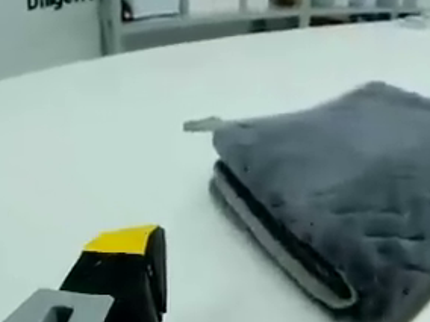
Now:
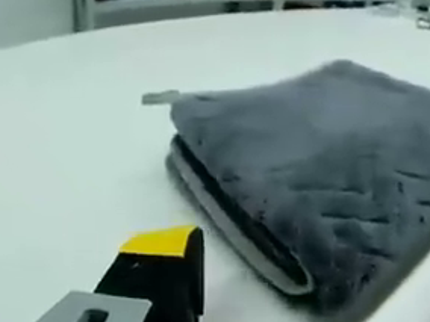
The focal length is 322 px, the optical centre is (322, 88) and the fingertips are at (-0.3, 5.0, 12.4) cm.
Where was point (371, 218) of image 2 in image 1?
[409, 237]
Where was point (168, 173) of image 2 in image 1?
[212, 197]
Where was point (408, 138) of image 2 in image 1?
out of view
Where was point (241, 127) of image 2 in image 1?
[283, 153]
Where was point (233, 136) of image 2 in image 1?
[277, 163]
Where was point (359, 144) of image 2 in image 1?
[395, 165]
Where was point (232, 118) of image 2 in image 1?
[274, 145]
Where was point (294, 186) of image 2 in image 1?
[337, 209]
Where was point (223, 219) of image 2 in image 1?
[269, 241]
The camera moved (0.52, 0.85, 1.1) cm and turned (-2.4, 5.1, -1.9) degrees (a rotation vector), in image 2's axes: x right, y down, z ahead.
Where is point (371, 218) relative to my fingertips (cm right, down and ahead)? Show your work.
Same point in image 1: (409, 237)
Lens distortion: too large to triangulate
Depth by eye ≈ 13.4 cm
Right of the camera ≈ 2.2 cm
Down from the camera ≈ 5.8 cm
Offset = (right, down, depth) − fingertips = (2.2, 5.8, 13.4) − (-0.3, 5.0, 12.4) = (2.5, 0.8, 1.0) cm
If I closed now, would that point be between the fingertips? maybe
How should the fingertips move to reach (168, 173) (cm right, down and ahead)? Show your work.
Same point in image 1: (212, 197)
Lens distortion: too large to triangulate
Depth by eye ≈ 20.9 cm
Right of the camera ≈ -11.2 cm
Down from the camera ≈ 6.2 cm
Offset = (right, down, depth) − fingertips = (-11.2, 6.2, 20.9) − (-0.3, 5.0, 12.4) = (-10.9, 1.2, 8.5) cm
If I closed now, would that point be between the fingertips? no
